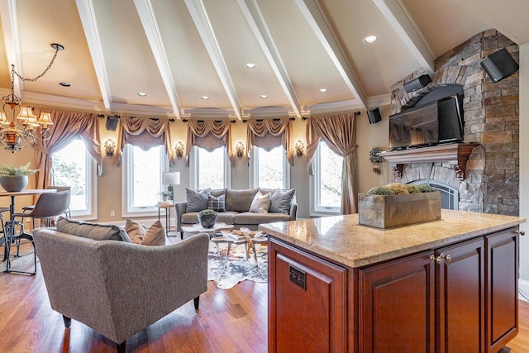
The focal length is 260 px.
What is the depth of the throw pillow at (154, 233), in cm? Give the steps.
Edges: (157, 219), (157, 245)
True size ≈ 20.2 cm
Apparent size = 245 − 219 = 26 px
Depth = focal length × true size ÷ apparent size = 260 × 20.2 ÷ 26 = 202.0 cm
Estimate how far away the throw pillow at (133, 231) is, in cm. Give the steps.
Edges: (137, 222), (131, 242)
True size ≈ 16.6 cm
Apparent size = √((137 − 131)² + (242 − 222)²) = 21 px
Depth = focal length × true size ÷ apparent size = 260 × 16.6 ÷ 21 = 205.5 cm
